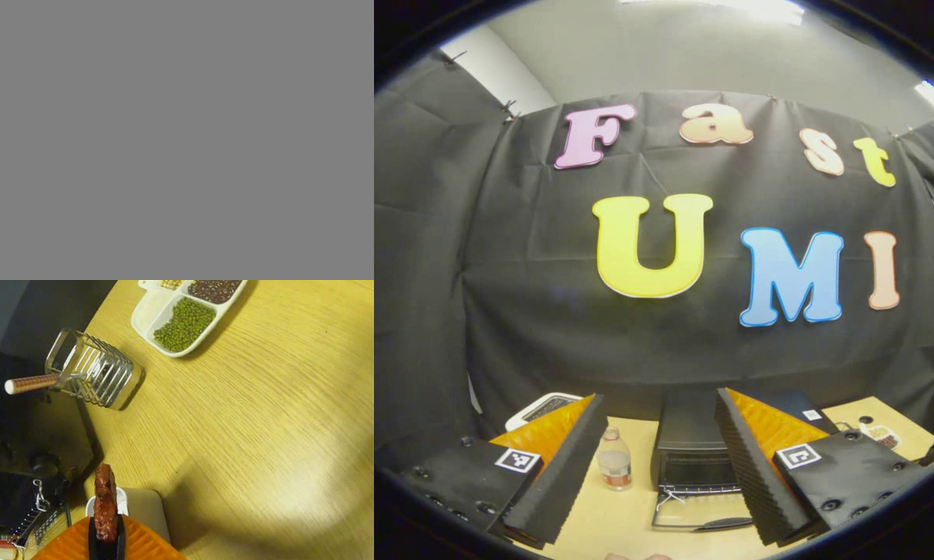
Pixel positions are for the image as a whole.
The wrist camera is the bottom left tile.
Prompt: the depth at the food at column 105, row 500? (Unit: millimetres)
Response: about 105 mm

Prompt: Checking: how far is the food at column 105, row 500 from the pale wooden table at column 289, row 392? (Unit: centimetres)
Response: about 15.4 cm

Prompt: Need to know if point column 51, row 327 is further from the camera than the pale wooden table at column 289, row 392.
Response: yes

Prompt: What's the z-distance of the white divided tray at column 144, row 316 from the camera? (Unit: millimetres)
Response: about 278 mm

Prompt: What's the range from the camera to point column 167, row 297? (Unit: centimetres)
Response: about 25.9 cm

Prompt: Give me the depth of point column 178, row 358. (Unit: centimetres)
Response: about 24.8 cm

